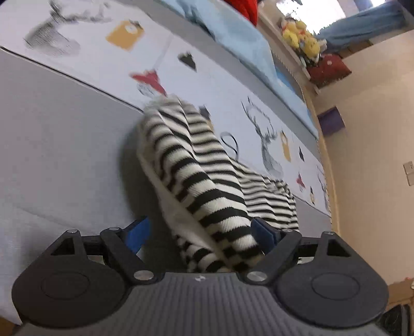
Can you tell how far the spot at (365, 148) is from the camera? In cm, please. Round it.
106 cm.
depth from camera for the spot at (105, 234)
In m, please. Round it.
0.09 m.
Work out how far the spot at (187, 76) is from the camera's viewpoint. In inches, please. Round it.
16 in.
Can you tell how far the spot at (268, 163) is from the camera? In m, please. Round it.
0.52 m.
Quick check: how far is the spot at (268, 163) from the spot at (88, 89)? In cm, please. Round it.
47 cm.
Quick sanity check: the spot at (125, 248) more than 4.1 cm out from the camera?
Yes.
